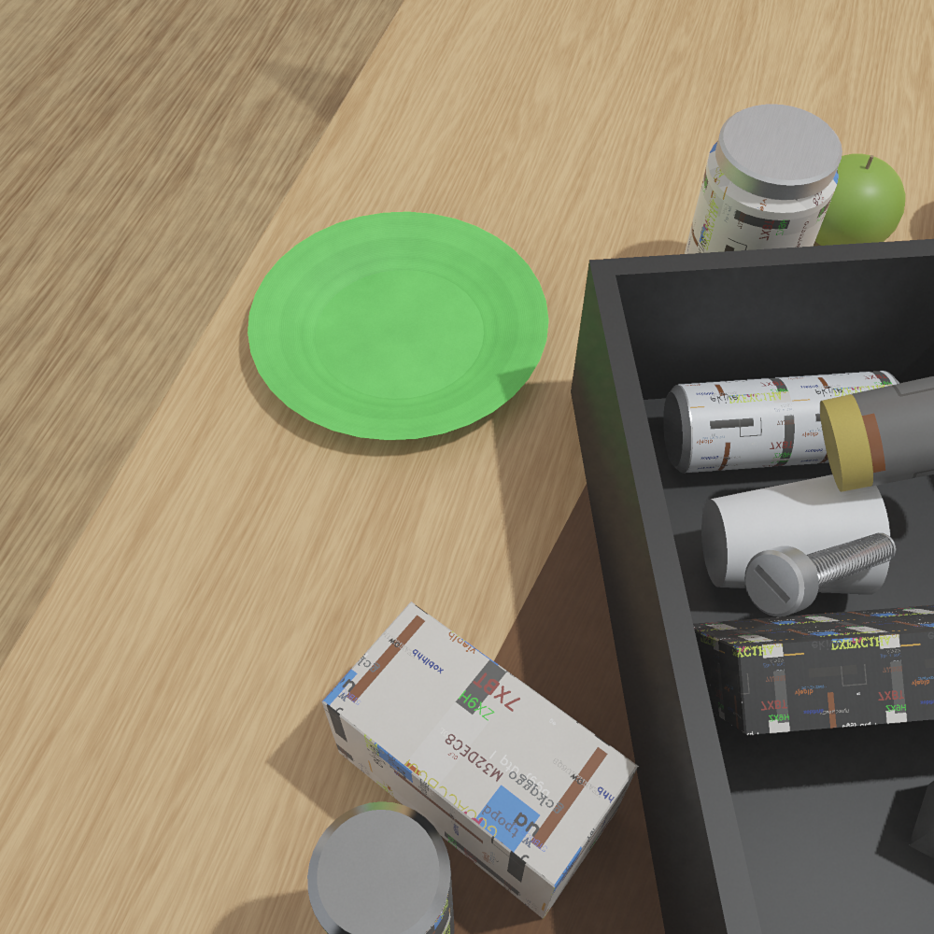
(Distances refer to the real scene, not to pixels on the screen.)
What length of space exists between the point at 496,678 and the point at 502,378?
235mm

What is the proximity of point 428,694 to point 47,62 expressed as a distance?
224.1 centimetres

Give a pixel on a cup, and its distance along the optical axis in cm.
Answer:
(793, 524), 53.1 cm

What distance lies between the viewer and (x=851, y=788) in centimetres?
51.8

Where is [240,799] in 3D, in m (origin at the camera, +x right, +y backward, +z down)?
(-0.116, -0.519, 0.170)

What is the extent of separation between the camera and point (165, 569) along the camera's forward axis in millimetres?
591

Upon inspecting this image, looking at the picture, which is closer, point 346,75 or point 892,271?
point 892,271

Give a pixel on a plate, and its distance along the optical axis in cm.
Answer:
[398, 325], 68.7 cm

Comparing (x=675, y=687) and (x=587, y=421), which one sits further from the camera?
(x=587, y=421)

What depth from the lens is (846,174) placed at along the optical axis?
685 mm

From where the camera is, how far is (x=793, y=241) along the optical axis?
2.029ft

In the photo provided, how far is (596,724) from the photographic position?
1.770ft

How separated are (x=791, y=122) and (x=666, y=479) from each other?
227 millimetres

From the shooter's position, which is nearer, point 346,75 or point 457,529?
point 457,529

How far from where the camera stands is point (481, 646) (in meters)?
0.56

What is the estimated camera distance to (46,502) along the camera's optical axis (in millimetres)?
1627

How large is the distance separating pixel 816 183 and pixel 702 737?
0.34m

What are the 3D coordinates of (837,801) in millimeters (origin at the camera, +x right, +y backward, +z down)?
(188, -514, 170)

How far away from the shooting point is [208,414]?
652 millimetres
